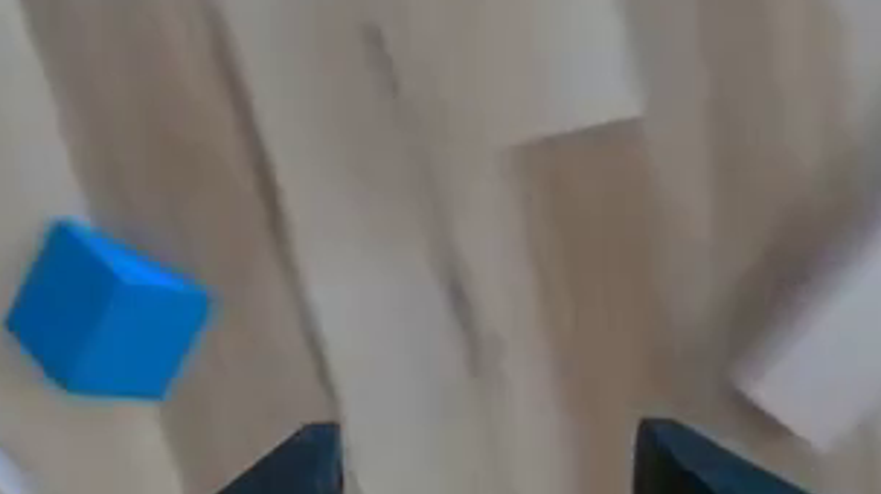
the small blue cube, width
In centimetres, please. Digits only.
4.0

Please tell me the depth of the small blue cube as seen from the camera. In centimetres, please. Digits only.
20.9

